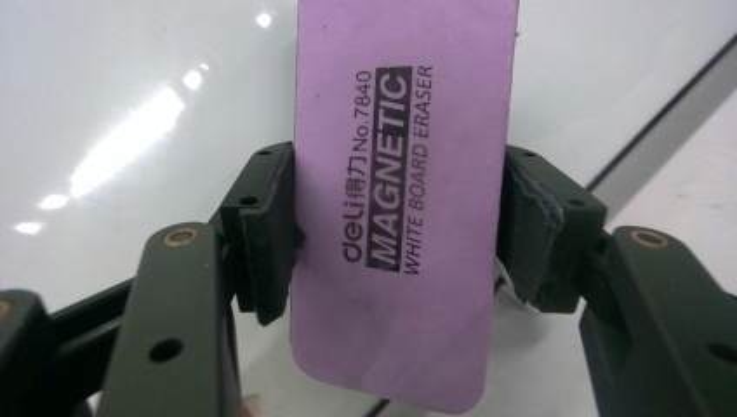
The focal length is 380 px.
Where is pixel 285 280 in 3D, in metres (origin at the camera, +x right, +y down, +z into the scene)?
(-0.020, 0.017, 0.091)

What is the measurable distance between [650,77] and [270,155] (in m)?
0.145

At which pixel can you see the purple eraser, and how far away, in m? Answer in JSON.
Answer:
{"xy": [400, 216], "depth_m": 0.095}

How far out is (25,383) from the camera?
0.182ft

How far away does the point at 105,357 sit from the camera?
67mm

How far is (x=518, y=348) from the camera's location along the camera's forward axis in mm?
146

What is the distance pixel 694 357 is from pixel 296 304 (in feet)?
0.280

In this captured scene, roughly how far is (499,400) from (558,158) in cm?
9.2

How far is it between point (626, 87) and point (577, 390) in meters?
0.113

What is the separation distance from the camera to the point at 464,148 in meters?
0.089

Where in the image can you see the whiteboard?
(131, 105)

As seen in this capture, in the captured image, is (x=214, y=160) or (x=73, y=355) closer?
(x=73, y=355)

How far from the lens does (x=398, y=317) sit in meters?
0.100

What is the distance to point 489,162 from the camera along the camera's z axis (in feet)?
0.291

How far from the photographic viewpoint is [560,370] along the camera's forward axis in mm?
138

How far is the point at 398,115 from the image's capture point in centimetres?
9.3

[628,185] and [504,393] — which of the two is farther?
[628,185]

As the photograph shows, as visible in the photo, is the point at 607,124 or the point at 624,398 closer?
the point at 624,398

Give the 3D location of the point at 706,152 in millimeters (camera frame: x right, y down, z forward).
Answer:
(144, -24, 160)
